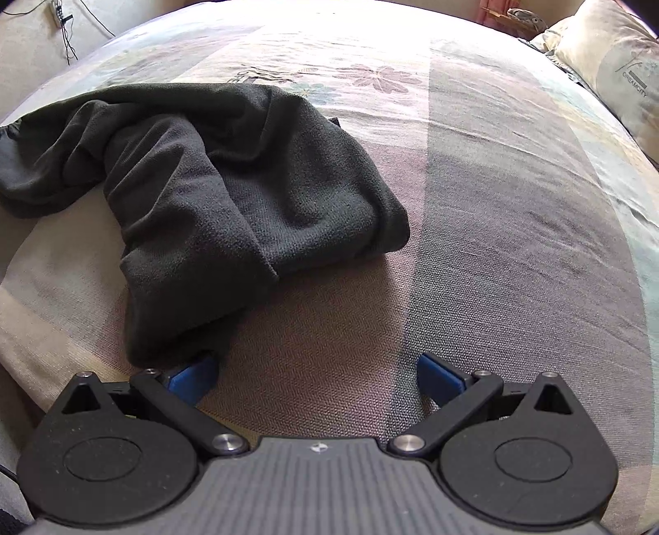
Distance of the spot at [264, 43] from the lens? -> approximately 0.403 metres
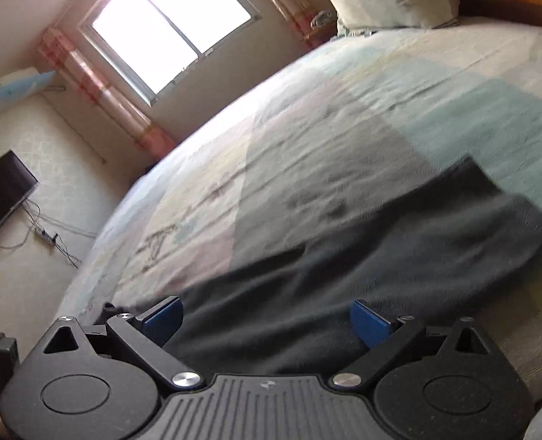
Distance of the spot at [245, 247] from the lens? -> approximately 0.313 metres
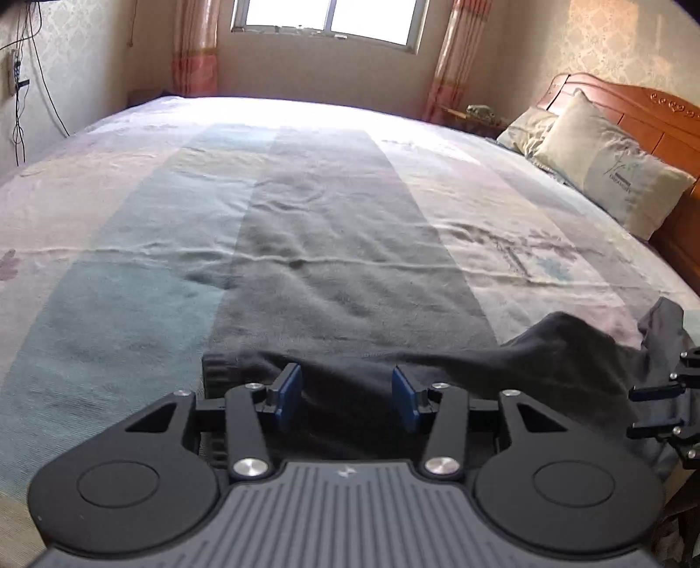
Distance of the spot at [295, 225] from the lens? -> approximately 0.361 metres
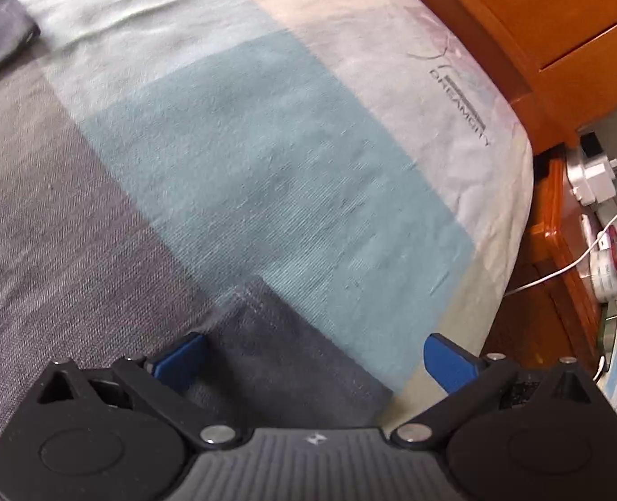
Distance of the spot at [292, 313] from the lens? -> approximately 0.162 metres
